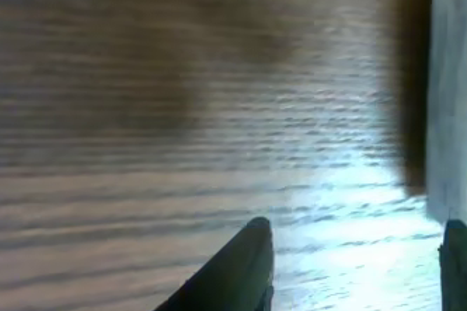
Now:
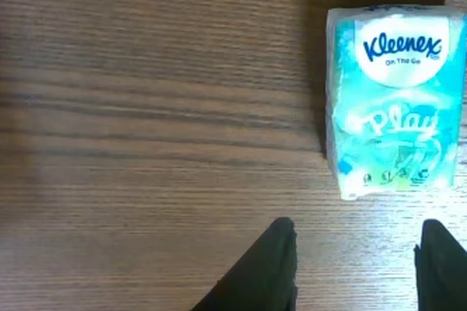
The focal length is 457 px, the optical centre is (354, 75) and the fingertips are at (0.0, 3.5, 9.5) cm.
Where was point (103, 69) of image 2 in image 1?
[18, 167]
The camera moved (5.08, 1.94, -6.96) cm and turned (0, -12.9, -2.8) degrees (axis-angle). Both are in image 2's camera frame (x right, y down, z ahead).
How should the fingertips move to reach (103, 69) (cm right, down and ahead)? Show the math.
In image 1: (18, 167)
Lens distortion: small
Without the rotation = (18, 167) rotated by (0, 12.9, 2.8) degrees = (153, 144)
Shift in y = 144 − 69 = 75 px
Pixels from centre = 144 − 75 = 69 px
Depth = (focal length × move down − pixels from centre × move ahead) ÷ shift = (457 × 1.94 − 69 × (-6.96)) ÷ 75 = (886.58 − (-480.24)) ÷ 75 = 1366.82 ÷ 75 = 18.2 cm
Right of the camera ≈ -10.1 cm
Down from the camera ≈ -0.2 cm
From the fingertips = (right, down, depth) − fingertips = (-10.1, -0.2, 18.2) − (0.0, 3.5, 9.5) = (-10.1, -3.7, 8.7) cm
Between the fingers? no
